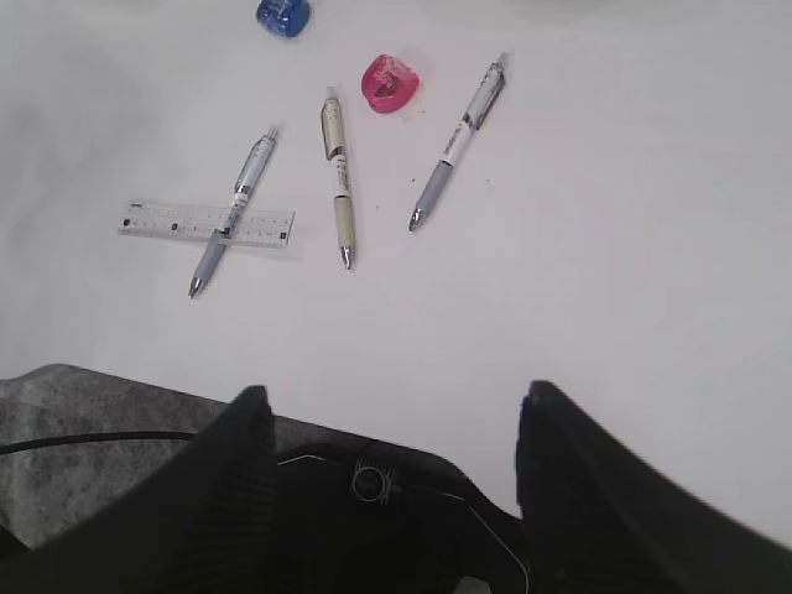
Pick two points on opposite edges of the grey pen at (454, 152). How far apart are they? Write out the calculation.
Physical size ≈ 14.8 cm
Edge pixels: (410, 231), (506, 60)
Apparent size = √((506 − 410)² + (231 − 60)²) = 196 px
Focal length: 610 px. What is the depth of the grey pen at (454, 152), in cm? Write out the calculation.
Depth = focal length × physical size ÷ apparent size = 610 × 14.8 ÷ 196 = 46.1 cm
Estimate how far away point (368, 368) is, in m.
0.423
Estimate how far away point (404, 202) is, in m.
0.447
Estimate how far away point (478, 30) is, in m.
0.465
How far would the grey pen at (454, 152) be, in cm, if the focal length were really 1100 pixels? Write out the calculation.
Depth = focal length × physical size ÷ apparent size = 1100 × 14.8 ÷ 196 = 83.1 cm
